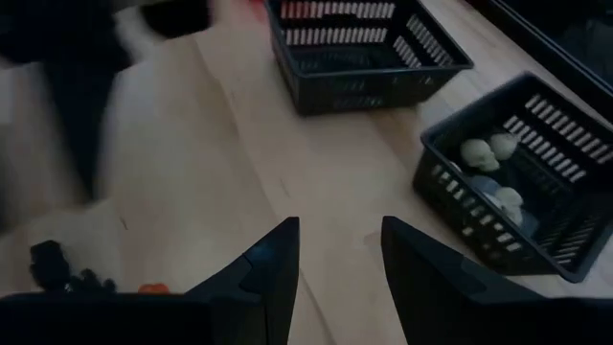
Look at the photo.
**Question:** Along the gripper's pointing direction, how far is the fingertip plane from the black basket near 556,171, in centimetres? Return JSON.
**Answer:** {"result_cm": 15.5}

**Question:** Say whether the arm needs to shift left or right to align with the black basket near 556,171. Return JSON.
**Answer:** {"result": "right"}

